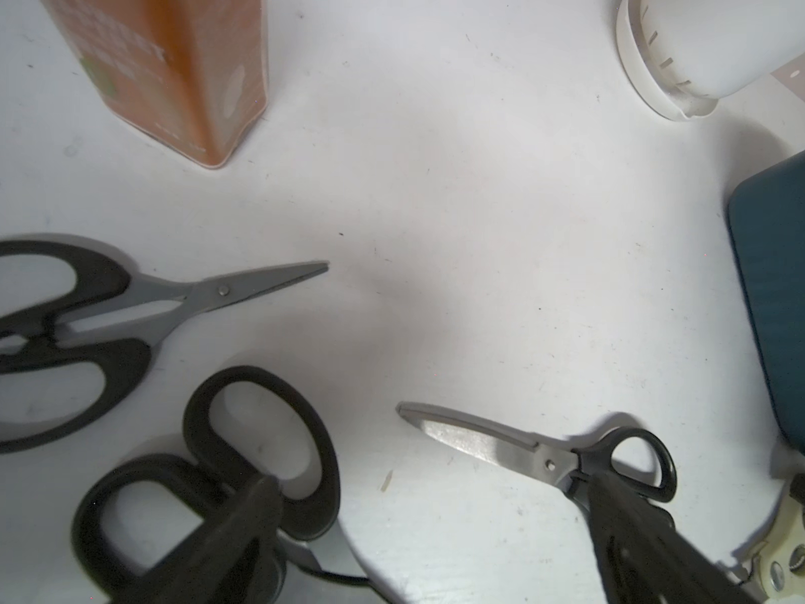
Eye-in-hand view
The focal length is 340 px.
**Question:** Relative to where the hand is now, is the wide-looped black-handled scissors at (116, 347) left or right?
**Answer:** Left

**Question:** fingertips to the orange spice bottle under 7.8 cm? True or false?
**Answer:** False

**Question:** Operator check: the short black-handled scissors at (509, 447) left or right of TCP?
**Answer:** Right

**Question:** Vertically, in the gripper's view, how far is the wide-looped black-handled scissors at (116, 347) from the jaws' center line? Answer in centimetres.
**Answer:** Up by 2.3 cm

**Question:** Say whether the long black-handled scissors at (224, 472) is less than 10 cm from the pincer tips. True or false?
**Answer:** True

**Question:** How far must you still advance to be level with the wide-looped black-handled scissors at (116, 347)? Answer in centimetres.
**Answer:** 3.1 cm

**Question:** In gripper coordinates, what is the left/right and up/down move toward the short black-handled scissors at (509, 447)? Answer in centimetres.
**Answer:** Right by 3.6 cm, down by 4.7 cm

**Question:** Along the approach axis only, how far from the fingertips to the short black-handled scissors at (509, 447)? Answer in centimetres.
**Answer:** 5.3 cm

